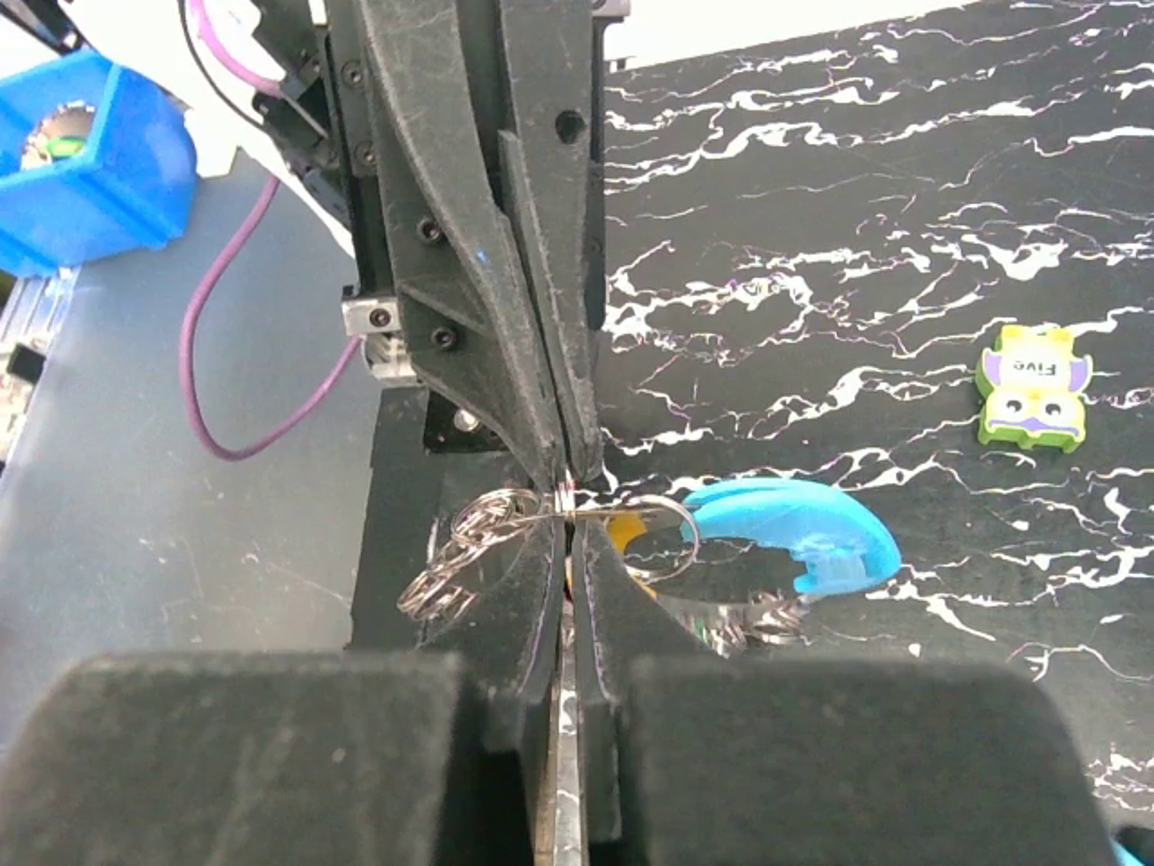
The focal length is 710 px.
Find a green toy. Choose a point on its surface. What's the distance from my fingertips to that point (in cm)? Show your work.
Where the fingertips would meet: at (570, 534), depth ≈ 14.9 cm
Green toy: at (1032, 379), depth ≈ 39.3 cm
Forward = object depth − fingertip depth = 39.3 − 14.9 = 24.4 cm
Right of the fingertips ≈ 25.6 cm
Down from the fingertips ≈ -5.4 cm
Straight-line distance = √(forward² + right² + down²) = √(24.4² + 25.6² + (-5.4)²) = 35.8 cm
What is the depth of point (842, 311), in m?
0.46
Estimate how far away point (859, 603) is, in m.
0.39
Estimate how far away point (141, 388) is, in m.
0.62
